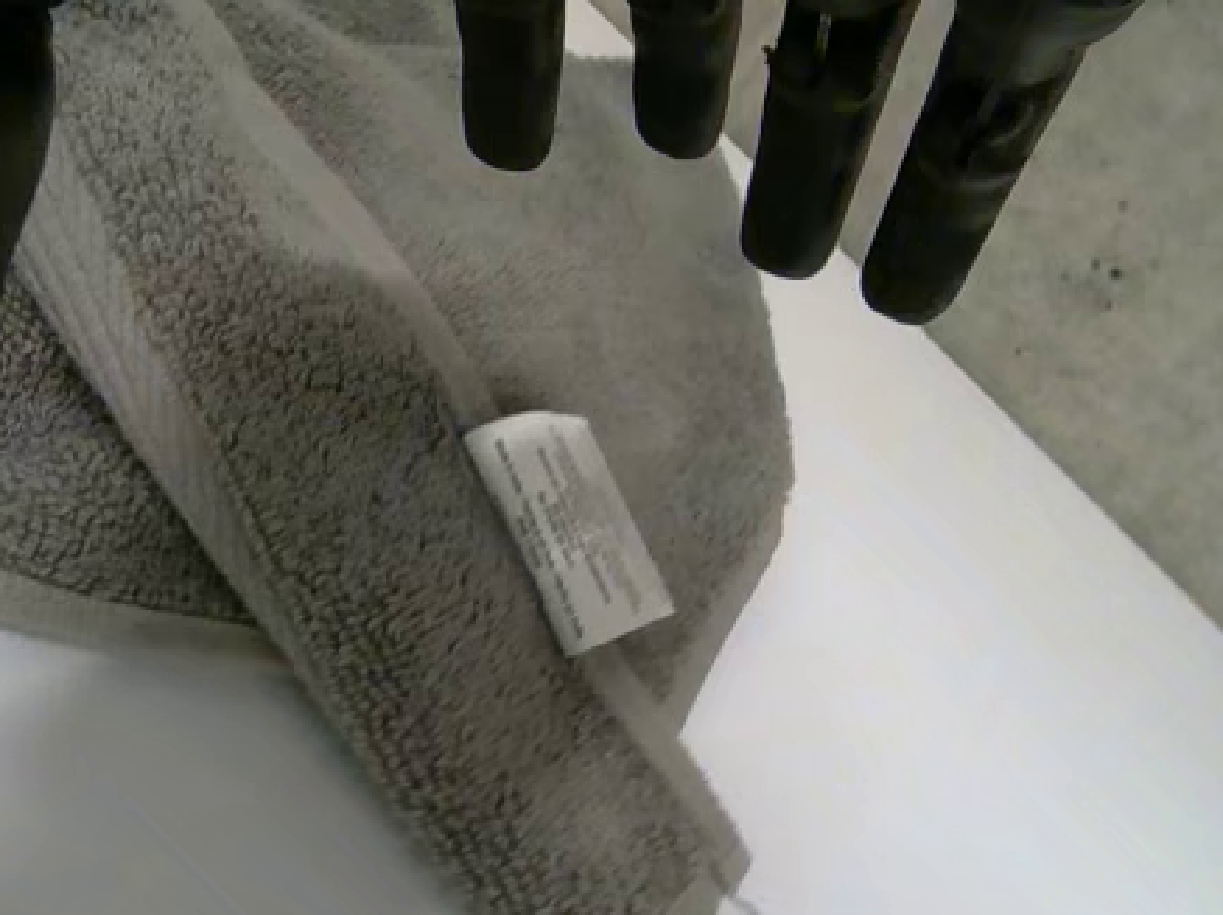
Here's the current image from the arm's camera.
the white label at pixel (538, 460) measured length - 47 millimeters.
